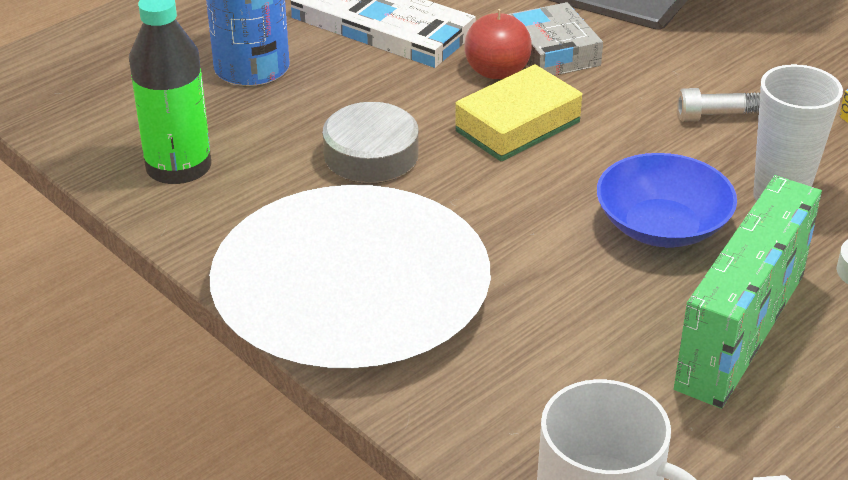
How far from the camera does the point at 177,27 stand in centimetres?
119.9

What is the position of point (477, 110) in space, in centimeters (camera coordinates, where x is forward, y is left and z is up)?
(129.9, -4.8, 11.7)

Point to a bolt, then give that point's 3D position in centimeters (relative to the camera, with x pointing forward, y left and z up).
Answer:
(714, 104), at (132.8, -26.8, 12.5)

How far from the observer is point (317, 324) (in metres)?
1.122

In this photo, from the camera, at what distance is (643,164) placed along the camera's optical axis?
1.247 metres

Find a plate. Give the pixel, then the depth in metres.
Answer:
(350,276), 1.167 metres

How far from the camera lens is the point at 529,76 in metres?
1.343

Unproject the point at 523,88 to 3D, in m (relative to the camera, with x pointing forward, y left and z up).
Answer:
(1.327, -0.092, 0.140)

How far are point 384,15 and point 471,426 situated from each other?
21.60 inches

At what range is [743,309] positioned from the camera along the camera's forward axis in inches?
39.73

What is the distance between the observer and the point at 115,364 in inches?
81.13

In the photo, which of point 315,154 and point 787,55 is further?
point 787,55

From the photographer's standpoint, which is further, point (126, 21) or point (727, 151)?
point (126, 21)

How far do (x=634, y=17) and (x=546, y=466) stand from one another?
664mm

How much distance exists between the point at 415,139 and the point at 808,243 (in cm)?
34.9

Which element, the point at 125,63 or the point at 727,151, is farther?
the point at 125,63

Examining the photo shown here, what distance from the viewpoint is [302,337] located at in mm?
1107

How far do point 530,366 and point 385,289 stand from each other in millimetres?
140

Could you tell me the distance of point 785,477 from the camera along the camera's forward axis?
979 millimetres
